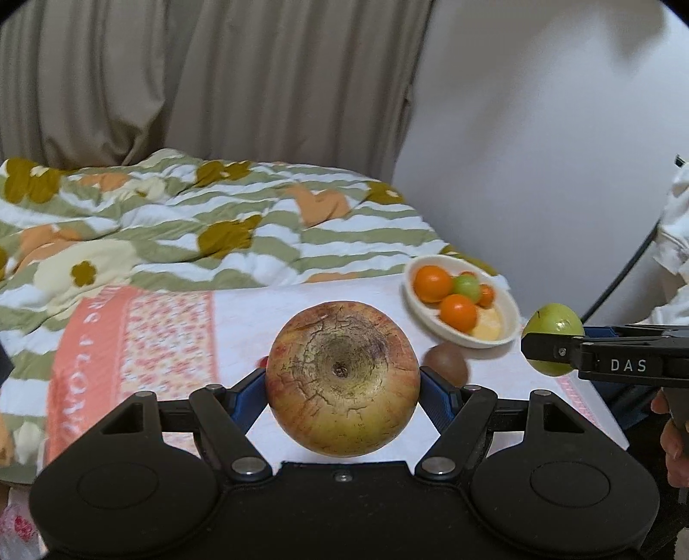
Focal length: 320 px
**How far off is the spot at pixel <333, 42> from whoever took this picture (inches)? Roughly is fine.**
About 42 in from the camera.

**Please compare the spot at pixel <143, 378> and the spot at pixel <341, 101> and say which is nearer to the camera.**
The spot at pixel <143, 378> is closer.

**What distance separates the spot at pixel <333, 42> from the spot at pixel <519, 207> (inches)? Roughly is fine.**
Best guess: 40 in.

